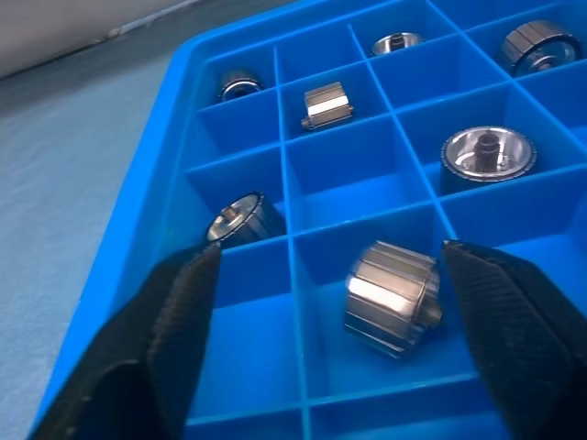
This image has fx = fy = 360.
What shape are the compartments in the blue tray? They are rectangular, laid out in a grid.
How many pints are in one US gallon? Eight pints
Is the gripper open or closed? It is open.
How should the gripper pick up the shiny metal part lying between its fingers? Close the fingers gently on opposite sides of it and lift straight up to clear the compartment walls.
From the point at (x=47, y=269), how far is the faceted metal roller seen at (x=393, y=296)? About 22.3 cm.
closest to cam between the point at (x=103, y=174) and the faceted metal roller seen at (x=393, y=296)? The faceted metal roller seen at (x=393, y=296) is closest.
